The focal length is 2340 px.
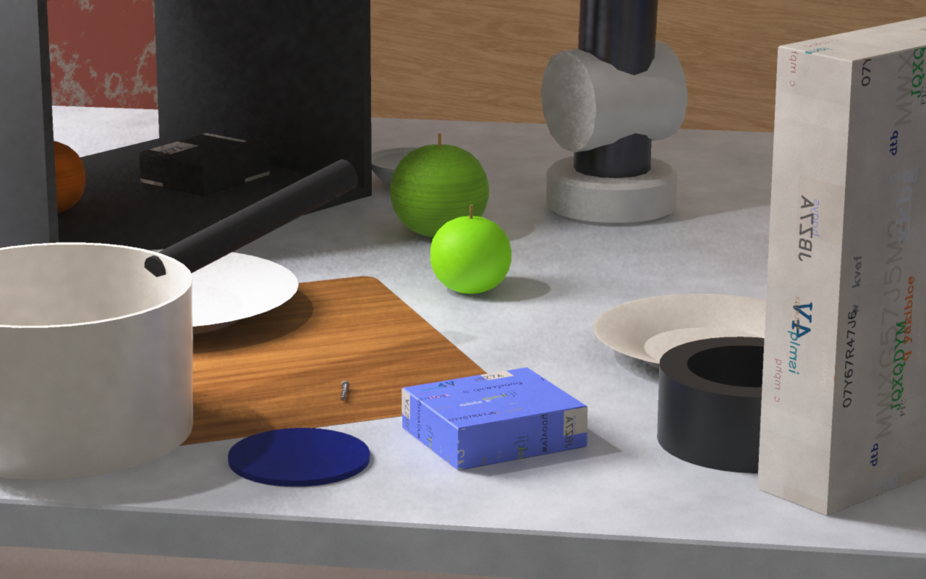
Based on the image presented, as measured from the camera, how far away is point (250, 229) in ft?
4.98

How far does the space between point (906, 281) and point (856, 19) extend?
9.636 feet

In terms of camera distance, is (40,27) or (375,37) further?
(375,37)

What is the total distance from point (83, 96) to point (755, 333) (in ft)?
11.61

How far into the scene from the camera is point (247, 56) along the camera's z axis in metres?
2.02

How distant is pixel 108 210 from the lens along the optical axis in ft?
6.19

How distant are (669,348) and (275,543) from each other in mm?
373

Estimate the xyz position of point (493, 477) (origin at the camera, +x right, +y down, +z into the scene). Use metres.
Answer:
(0.018, 0.111, 1.378)

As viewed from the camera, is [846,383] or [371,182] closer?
[846,383]

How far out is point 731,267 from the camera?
177.8 centimetres

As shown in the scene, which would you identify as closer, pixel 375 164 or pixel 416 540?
pixel 416 540

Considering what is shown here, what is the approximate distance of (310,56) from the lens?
1.97 m

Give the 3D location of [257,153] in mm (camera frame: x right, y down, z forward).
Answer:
(-173, -115, 1977)

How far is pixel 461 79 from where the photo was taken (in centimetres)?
471.8

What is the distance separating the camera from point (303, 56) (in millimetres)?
1971

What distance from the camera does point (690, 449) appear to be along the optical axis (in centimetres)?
139.8

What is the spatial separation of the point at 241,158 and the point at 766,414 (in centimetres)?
73.8

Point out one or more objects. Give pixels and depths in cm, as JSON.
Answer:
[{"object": "coaster", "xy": [299, 457], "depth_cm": 139.7}]
